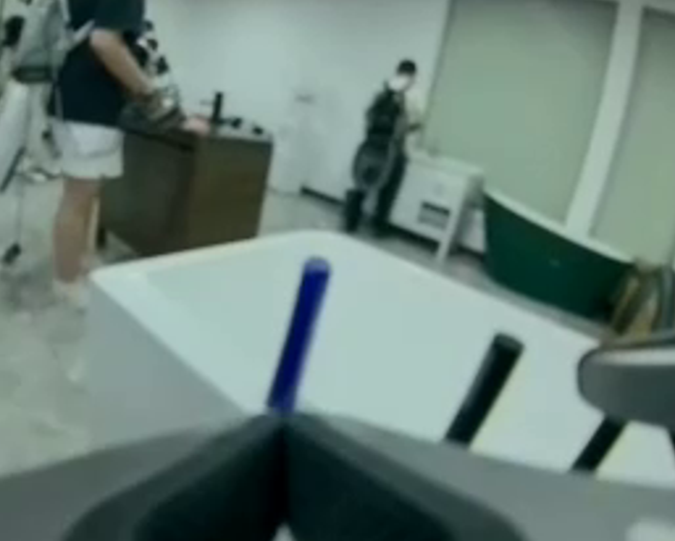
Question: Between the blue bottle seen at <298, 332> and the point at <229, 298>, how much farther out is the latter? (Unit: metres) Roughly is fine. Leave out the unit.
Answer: 0.4

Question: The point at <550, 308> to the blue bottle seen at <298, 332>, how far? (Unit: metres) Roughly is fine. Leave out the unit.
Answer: 3.0

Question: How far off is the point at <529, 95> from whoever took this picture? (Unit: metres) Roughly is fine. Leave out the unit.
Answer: 3.2

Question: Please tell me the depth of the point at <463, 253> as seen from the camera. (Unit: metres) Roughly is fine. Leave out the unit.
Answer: 3.6

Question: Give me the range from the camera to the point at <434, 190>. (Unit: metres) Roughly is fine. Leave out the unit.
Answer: 3.3

